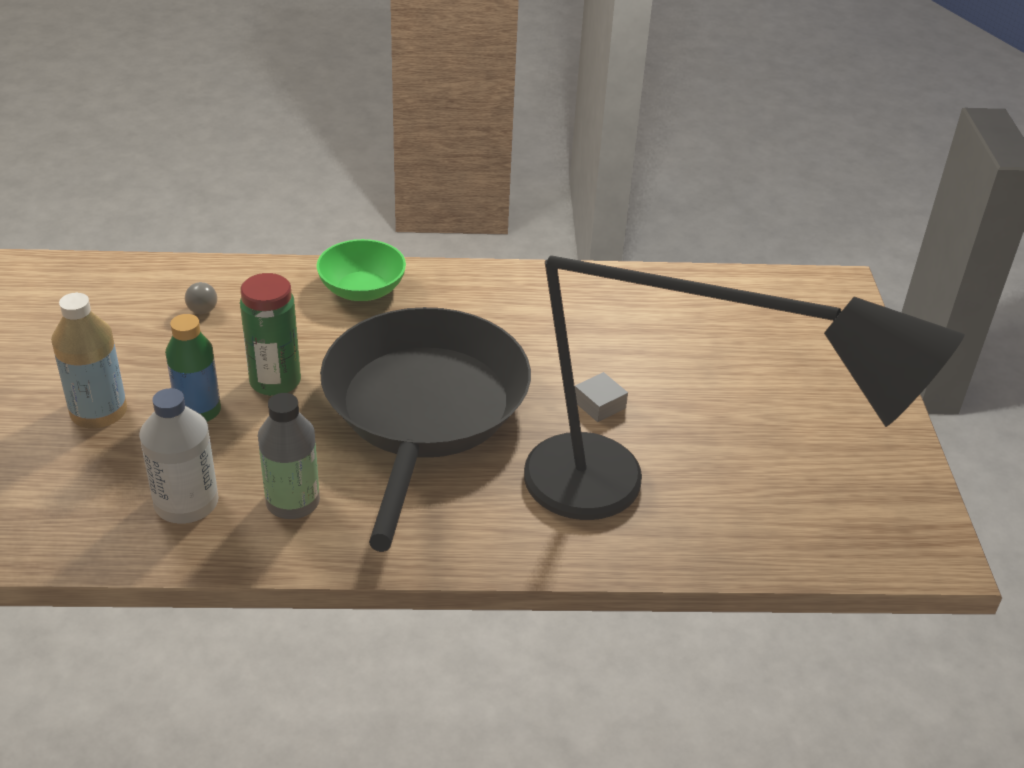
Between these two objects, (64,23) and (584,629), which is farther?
(64,23)

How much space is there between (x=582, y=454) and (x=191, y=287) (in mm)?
546

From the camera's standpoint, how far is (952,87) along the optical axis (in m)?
3.913

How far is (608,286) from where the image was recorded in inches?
66.26

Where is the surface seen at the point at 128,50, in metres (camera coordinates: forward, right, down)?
(3.879, -1.155, -1.005)

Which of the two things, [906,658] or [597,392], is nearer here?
[597,392]

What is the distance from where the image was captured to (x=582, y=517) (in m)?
1.353

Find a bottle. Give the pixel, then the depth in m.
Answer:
(88,365), 1.382 m

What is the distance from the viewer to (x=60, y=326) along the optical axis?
4.501 feet

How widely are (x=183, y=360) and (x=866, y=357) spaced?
0.727 metres

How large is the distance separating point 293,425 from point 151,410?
0.266m

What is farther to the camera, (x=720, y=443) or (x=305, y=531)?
(x=720, y=443)

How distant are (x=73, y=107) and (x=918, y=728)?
9.030 ft

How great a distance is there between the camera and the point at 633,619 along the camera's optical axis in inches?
90.40

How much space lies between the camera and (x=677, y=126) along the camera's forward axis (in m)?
3.661

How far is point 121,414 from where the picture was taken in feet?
4.763

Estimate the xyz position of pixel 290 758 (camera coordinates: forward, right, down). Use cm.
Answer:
(205.3, -35.3, 59.7)

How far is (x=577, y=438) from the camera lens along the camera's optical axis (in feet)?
4.490
